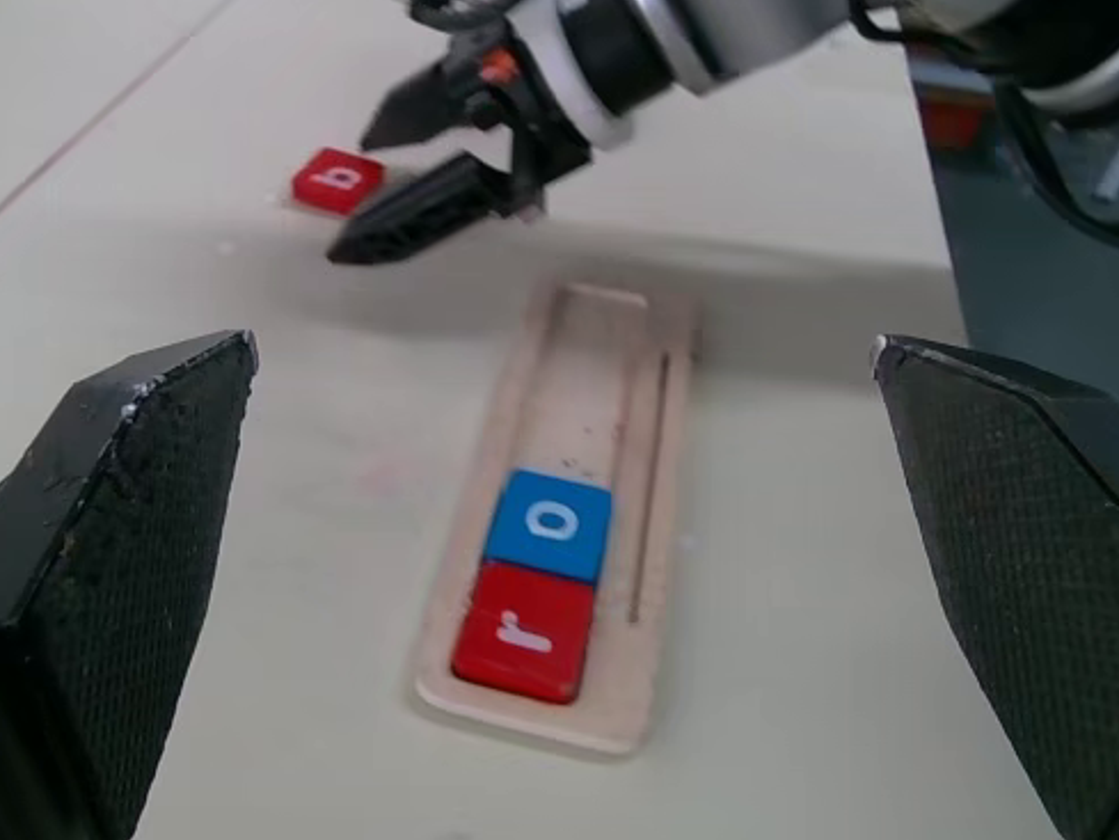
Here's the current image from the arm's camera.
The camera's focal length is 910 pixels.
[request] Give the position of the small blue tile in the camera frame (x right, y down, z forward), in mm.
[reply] [21, 62, 250]
